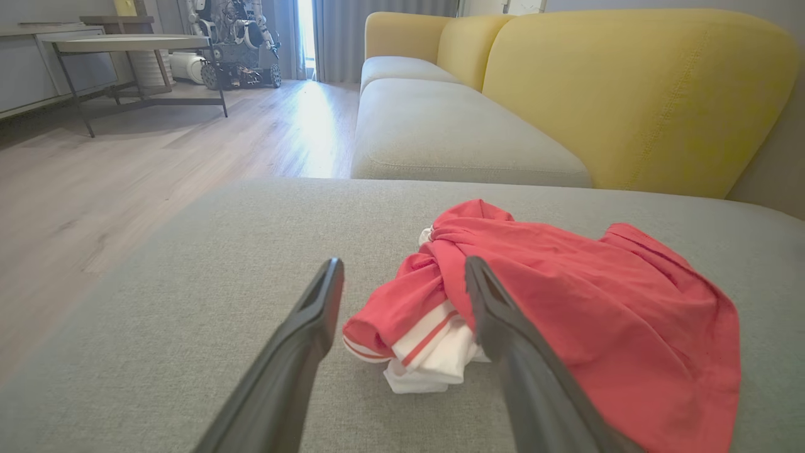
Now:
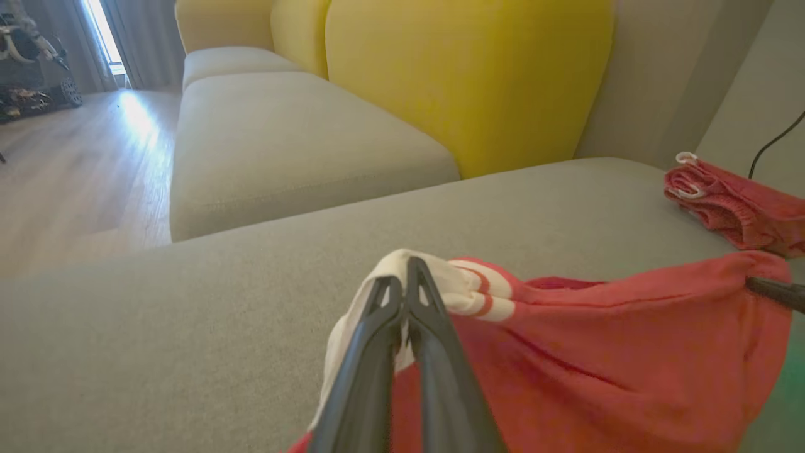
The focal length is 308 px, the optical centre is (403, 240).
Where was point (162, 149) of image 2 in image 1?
[334, 130]
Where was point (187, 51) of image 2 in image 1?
[367, 57]
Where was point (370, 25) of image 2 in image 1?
[537, 49]
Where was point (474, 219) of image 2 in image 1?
[599, 211]
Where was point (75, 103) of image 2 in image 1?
[276, 84]
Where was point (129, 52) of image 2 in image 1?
[322, 52]
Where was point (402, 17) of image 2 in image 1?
[570, 45]
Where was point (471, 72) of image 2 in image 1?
[627, 99]
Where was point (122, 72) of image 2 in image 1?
[312, 66]
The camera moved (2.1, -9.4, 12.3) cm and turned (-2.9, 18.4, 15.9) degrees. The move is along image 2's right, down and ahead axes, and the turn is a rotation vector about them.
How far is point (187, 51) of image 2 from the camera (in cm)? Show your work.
Same point in image 1: (367, 57)
Lens distortion: small
Without the rotation = (367, 57) rotated by (2.9, -18.4, -15.9) degrees = (195, 45)
Parallax in x = 195 - 187 = 8 px, too small to triangulate
Depth by eye ≈ 217.4 cm
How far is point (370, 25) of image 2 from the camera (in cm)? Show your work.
Same point in image 1: (537, 49)
Lens distortion: small
Without the rotation = (537, 49) rotated by (2.9, -18.4, -15.9) degrees = (378, 23)
Parallax in x = 378 - 370 = 8 px, too small to triangulate
Depth by eye ≈ 96.7 cm
